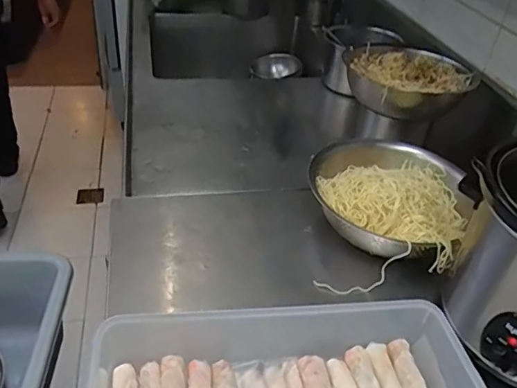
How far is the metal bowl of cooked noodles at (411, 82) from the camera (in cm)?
93.9
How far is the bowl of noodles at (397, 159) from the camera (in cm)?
77.9
